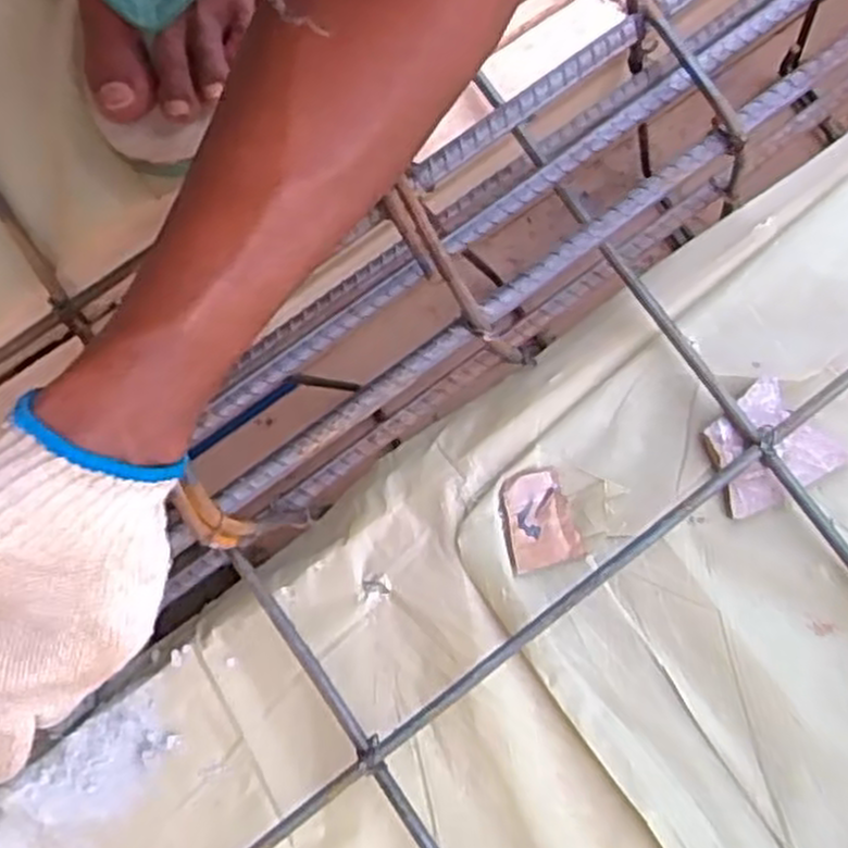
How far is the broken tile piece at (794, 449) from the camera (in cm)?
42.6
